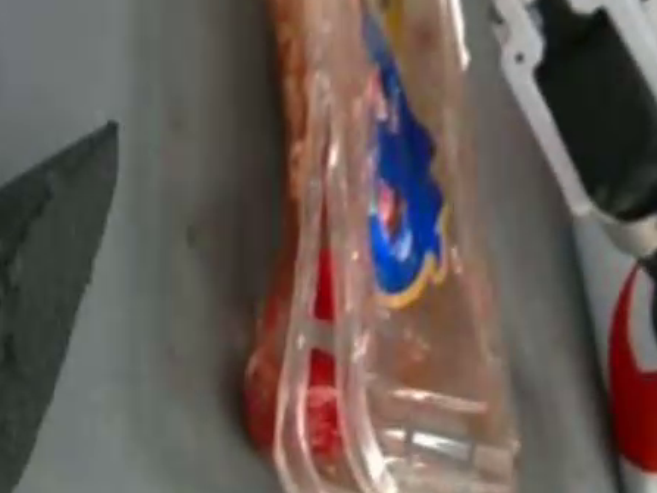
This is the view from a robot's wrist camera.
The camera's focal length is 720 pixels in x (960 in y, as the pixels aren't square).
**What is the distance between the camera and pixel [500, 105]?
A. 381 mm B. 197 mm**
A

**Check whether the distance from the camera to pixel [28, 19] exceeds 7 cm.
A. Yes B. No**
A

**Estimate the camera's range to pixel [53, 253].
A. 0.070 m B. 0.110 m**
B

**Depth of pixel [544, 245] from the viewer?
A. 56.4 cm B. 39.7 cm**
B

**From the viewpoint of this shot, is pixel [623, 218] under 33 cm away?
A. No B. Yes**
B

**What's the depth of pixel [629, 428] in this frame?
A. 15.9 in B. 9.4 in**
A

